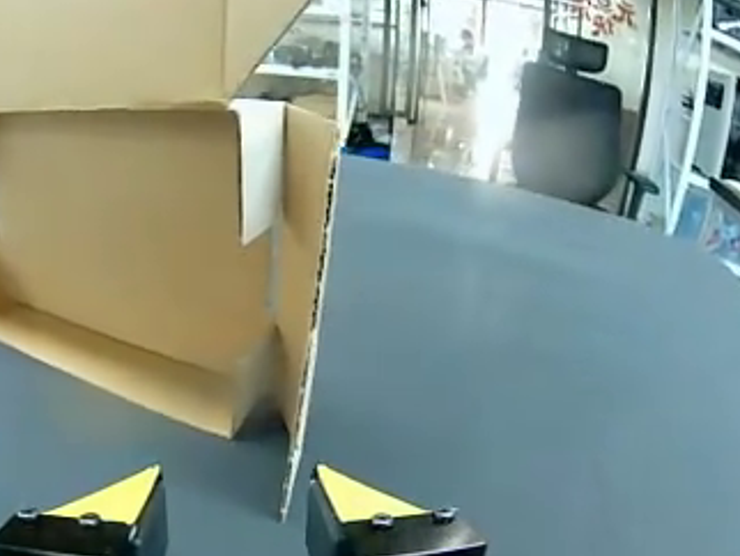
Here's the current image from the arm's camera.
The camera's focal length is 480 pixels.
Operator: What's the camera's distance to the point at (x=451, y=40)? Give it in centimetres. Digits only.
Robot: 317.0
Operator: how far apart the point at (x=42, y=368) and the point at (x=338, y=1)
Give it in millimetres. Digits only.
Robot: 2691
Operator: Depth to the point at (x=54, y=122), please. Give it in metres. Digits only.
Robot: 0.193
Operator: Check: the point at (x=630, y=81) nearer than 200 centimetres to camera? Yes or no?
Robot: No.
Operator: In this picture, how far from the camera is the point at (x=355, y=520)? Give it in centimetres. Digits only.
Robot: 8.5
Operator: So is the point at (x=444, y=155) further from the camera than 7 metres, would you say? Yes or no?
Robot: No.
